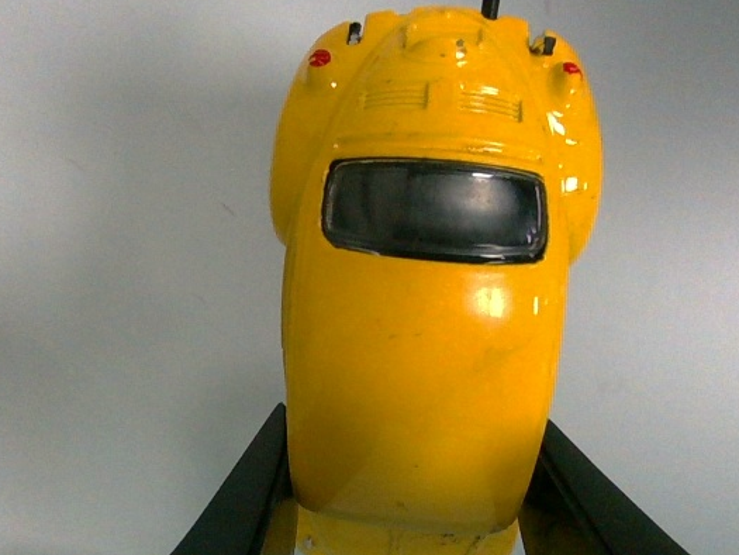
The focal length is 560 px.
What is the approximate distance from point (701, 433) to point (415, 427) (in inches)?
5.73

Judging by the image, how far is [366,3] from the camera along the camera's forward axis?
16.8 cm

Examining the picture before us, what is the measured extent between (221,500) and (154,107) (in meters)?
0.152

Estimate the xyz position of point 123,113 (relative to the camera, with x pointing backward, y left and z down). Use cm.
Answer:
(-18.6, 8.3, -5.5)

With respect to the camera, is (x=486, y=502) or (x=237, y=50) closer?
(x=486, y=502)

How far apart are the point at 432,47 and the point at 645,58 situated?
4.47 inches

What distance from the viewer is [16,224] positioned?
0.666ft

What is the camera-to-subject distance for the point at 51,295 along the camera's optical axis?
20.6 centimetres

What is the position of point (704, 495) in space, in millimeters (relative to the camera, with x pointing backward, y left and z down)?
(-180, -106, 69)

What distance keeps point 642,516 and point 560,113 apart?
5.4 cm

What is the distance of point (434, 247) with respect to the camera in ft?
0.228

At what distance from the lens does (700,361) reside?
0.173 metres

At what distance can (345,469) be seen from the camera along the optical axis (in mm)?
75

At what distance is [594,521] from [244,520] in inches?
1.71

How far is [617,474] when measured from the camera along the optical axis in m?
0.182

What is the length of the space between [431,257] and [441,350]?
1.2 cm

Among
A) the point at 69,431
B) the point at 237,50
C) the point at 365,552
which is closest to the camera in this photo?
the point at 365,552

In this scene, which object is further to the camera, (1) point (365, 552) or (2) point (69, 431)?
(2) point (69, 431)

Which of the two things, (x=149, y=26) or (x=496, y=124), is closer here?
(x=496, y=124)

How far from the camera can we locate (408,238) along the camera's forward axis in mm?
70

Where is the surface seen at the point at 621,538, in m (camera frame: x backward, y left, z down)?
(-0.068, -0.031, 0.032)

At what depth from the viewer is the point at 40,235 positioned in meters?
0.202

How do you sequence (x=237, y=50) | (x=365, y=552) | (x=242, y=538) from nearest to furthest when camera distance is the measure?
(x=242, y=538) → (x=365, y=552) → (x=237, y=50)
